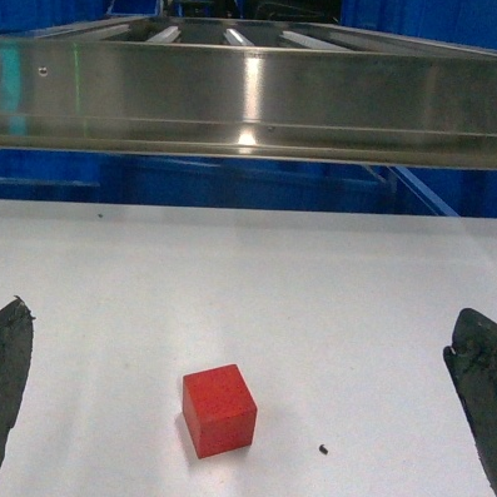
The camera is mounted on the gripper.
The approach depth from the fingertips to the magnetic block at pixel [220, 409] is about 115 millimetres.
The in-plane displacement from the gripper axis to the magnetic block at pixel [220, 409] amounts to 2 millimetres right and 174 millimetres down.
